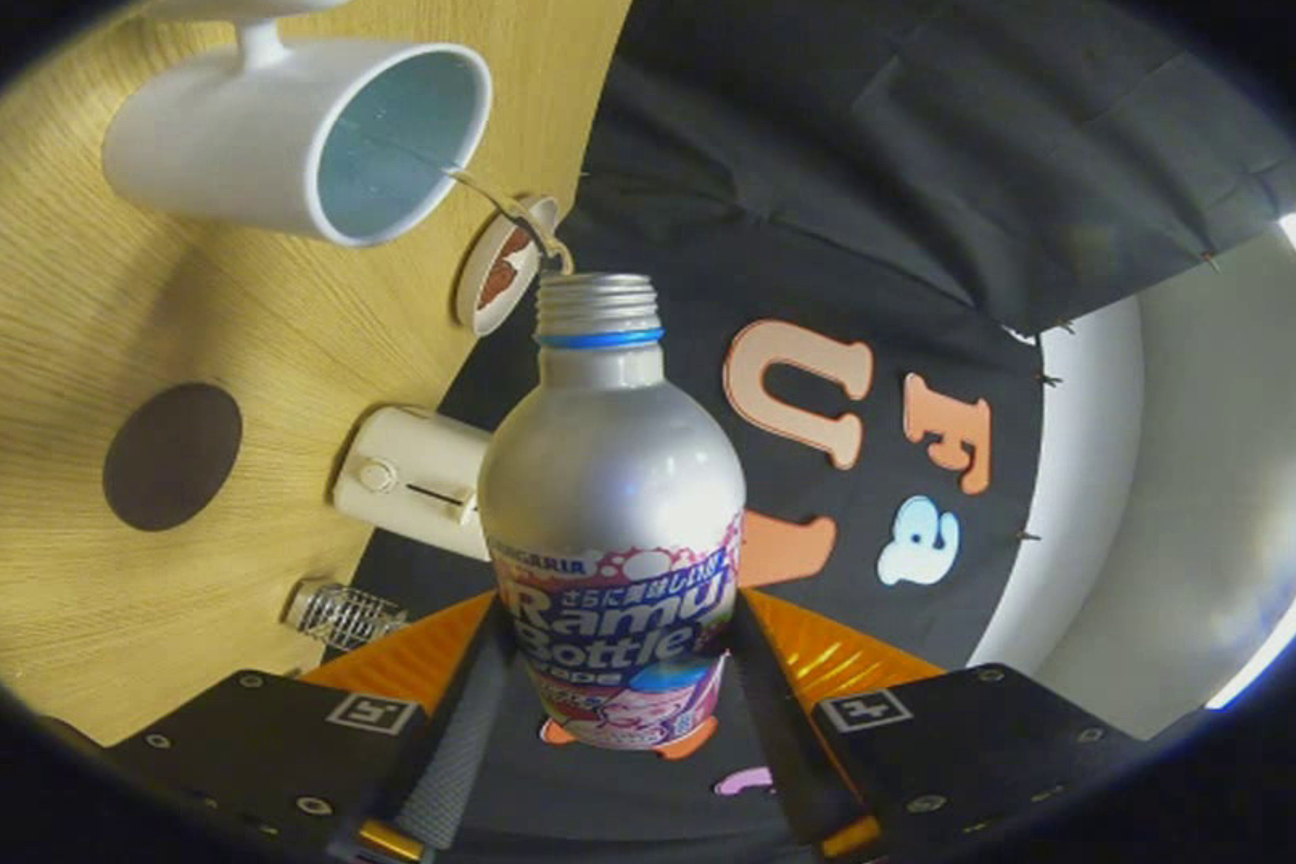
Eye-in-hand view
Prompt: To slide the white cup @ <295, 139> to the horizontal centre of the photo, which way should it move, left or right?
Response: right

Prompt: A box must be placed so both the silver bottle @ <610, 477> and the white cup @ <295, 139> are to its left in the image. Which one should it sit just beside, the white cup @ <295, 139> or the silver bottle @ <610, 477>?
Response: the silver bottle

